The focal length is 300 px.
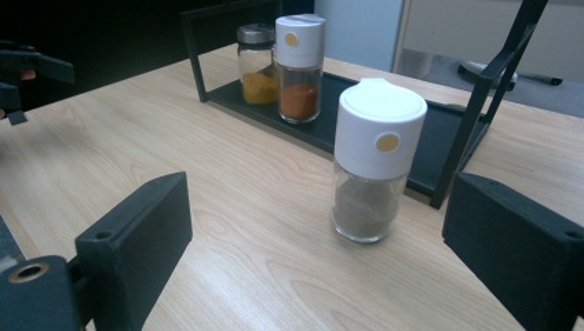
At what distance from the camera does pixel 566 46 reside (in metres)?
1.281

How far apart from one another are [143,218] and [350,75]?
0.597 metres

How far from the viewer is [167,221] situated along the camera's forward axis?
81mm

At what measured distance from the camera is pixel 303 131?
414 mm

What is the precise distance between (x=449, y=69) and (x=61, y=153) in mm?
2524

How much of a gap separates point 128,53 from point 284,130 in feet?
2.150

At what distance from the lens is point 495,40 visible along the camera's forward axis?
1.426 meters

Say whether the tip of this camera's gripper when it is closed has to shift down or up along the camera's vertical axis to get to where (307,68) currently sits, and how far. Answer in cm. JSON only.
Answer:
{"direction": "up", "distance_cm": 12.8}

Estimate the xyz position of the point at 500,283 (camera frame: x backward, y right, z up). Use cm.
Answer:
(-7.7, 5.4, -3.1)

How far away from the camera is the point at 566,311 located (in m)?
0.064

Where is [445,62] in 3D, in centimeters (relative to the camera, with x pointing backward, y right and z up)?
(-240.9, 124.3, 83.1)

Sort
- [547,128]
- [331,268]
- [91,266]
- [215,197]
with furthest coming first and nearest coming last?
[547,128] > [215,197] > [331,268] > [91,266]

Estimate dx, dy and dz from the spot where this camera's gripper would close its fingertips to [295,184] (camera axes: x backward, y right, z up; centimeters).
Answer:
(-23.4, -0.5, -1.5)

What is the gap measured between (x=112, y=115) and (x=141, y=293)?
514 millimetres

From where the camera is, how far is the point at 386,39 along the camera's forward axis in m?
1.675

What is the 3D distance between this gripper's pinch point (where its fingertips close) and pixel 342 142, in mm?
116

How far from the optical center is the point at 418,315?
22.5 cm

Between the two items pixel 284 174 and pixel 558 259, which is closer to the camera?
pixel 558 259

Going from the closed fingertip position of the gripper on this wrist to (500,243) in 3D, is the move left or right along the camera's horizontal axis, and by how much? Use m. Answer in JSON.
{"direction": "right", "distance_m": 0.045}

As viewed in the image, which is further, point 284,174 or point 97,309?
point 284,174

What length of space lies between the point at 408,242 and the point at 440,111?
26.7 centimetres

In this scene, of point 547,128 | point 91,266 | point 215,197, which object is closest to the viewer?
point 91,266

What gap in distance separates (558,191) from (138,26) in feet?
3.189

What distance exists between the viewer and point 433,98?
20.52 inches

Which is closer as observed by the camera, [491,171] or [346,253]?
[346,253]

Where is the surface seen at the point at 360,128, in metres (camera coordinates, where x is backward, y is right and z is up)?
(-0.203, 0.046, 0.025)

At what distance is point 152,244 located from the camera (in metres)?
0.073
